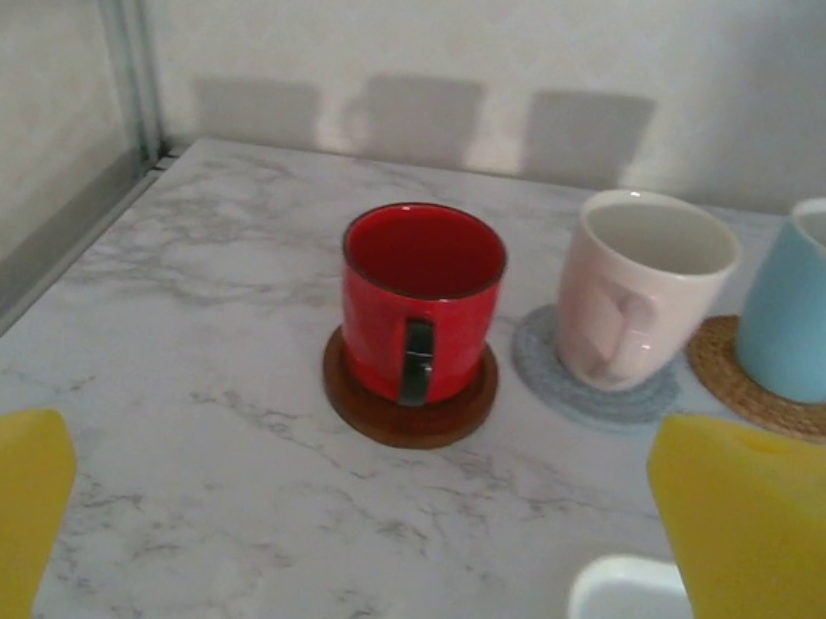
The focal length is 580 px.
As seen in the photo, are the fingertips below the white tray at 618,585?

no

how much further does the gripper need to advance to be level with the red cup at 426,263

approximately 24.4 centimetres

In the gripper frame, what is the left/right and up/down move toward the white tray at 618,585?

right by 11.8 centimetres and down by 18.4 centimetres

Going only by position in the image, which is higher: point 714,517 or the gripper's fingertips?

the gripper's fingertips

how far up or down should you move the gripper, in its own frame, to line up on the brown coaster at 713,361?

down by 16.7 centimetres

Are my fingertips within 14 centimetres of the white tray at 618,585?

no

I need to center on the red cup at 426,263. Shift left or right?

right

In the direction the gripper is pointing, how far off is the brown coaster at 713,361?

approximately 23.0 centimetres

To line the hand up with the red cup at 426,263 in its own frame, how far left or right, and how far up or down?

right by 3.9 centimetres and down by 10.3 centimetres

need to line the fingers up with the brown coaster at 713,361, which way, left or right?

right

